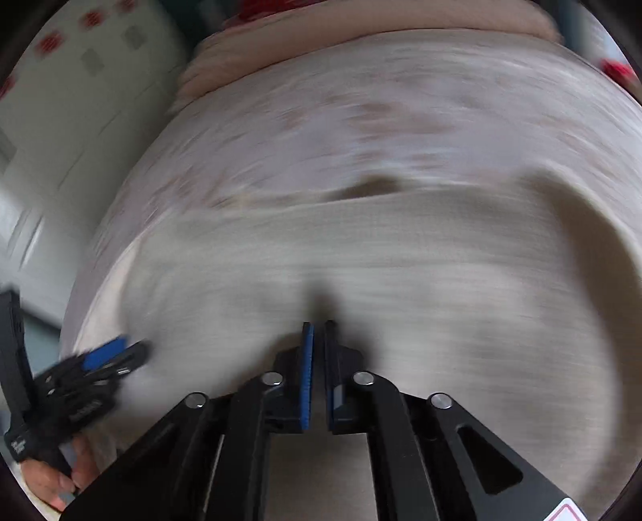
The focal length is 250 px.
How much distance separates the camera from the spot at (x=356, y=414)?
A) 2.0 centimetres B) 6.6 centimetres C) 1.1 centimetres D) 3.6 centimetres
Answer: B)
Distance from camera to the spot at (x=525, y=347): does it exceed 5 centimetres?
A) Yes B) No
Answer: A)
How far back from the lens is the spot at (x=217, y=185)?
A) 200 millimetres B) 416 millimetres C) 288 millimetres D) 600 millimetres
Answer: C)
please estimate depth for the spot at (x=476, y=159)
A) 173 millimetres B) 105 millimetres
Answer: A)
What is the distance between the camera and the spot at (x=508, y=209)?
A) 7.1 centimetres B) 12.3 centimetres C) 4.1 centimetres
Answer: B)
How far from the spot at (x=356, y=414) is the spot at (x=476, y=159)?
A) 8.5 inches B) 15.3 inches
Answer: A)
